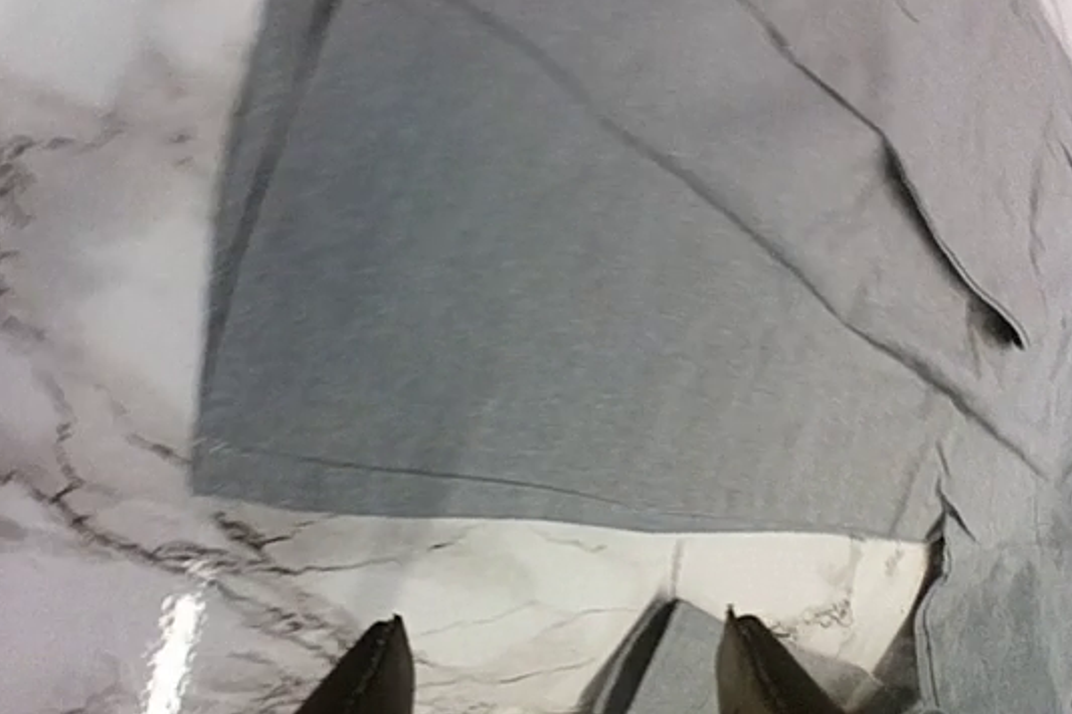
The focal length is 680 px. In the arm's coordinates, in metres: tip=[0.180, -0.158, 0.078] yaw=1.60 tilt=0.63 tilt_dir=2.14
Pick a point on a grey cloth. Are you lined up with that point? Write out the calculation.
Grey cloth: at (678, 188)
Where the gripper would land if it went straight down: (408, 499)
Error right in the image ≈ 0.080 m
Error up in the image ≈ 0.072 m
Image right, in the arm's axes = (cos(yaw), sin(yaw)) = (cos(1.60), sin(1.60)) = (-0.029, 1.000)
Image up, in the arm's axes = (-sin(yaw), cos(yaw)) = (-1.000, -0.029)
Move = error right * image right + error up * image up = 0.080 * (-0.029, 1.000) + 0.072 * (-1.000, -0.029) = (-0.074, 0.078) m
New position = tip + move = (0.180, -0.158) + (-0.074, 0.078) = (0.106, -0.080) m
Length of the move = sqrt((-0.074)^2 + 0.078^2) = 0.108 m
Lined up (within 0.02 m)? 0.108 >= 0.02, so no
